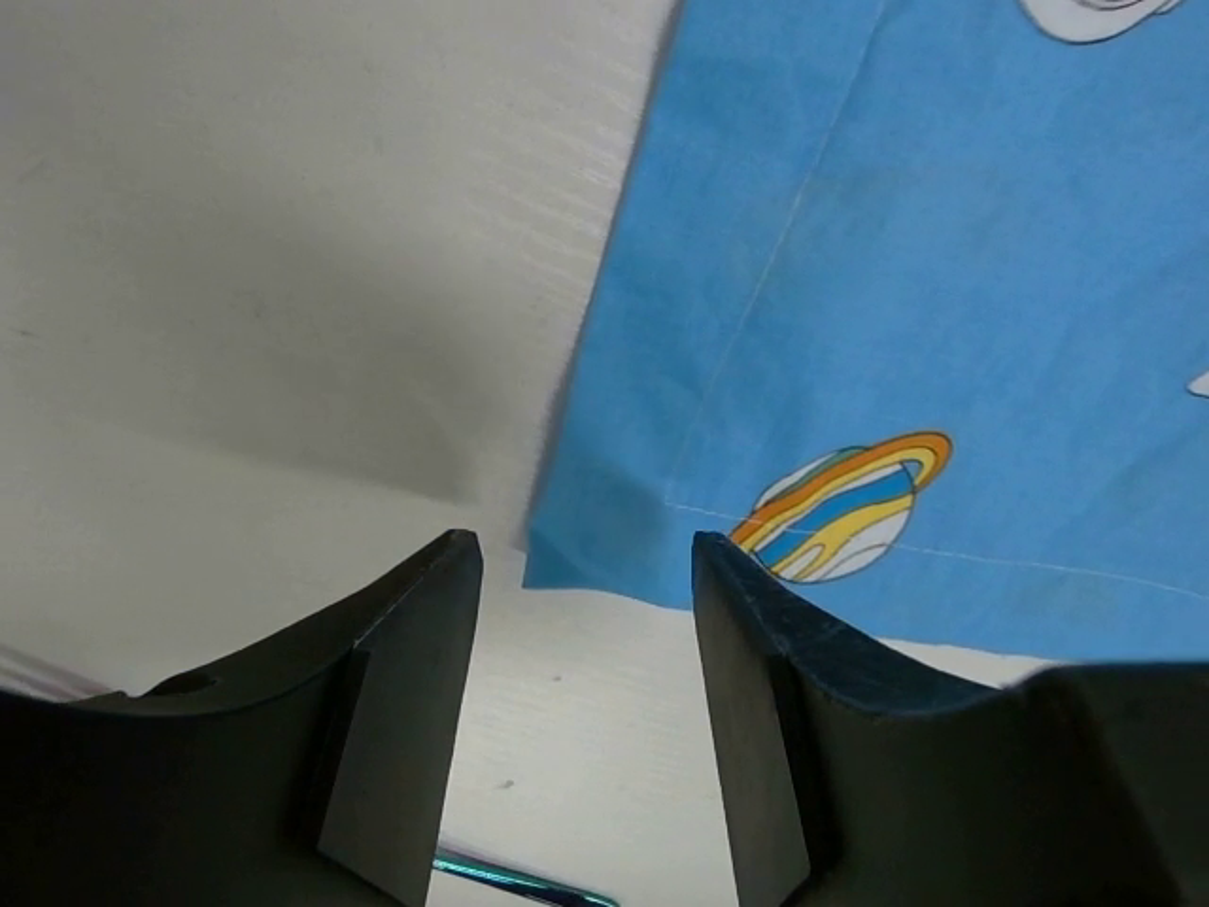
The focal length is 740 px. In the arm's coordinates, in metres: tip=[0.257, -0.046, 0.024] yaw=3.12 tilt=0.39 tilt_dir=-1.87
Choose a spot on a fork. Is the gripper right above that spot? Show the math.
Fork: at (520, 875)
Where the gripper would land: (576, 510)
Offset right in the picture ≈ -0.022 m
Offset up in the picture ≈ -0.141 m
Picture right, in the arm's axes = (cos(yaw), sin(yaw)) = (cos(3.12), sin(3.12)) = (-1.000, 0.022)
Picture up, in the arm's axes = (-sin(yaw), cos(yaw)) = (-0.022, -1.000)
Move = offset right * picture right + offset up * picture up = -0.022 * (-1.000, 0.022) + (-0.141) * (-0.022, -1.000) = (0.025, 0.141) m
Goal = tip + move = (0.257, -0.046) + (0.025, 0.141) = (0.282, 0.095) m
Distance to move = sqrt(0.025^2 + 0.141^2) = 0.143 m
Lined up (within 0.02 m)? 0.143 >= 0.02, so no
